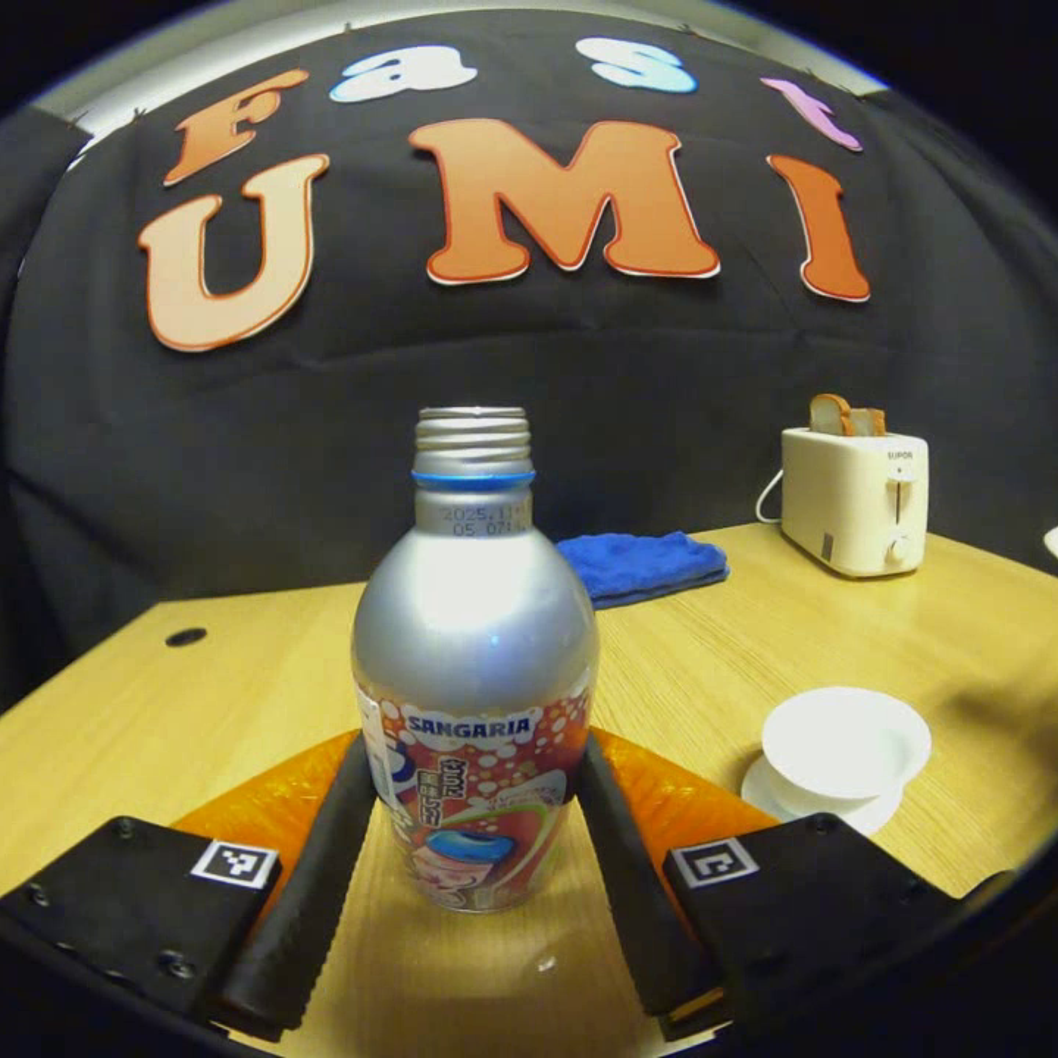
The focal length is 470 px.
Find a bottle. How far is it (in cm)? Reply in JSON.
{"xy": [473, 661], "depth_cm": 9.0}
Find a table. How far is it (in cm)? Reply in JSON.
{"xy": [229, 706], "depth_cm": 34.2}
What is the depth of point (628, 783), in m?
0.100
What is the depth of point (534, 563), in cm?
10.0
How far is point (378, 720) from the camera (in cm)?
10.1
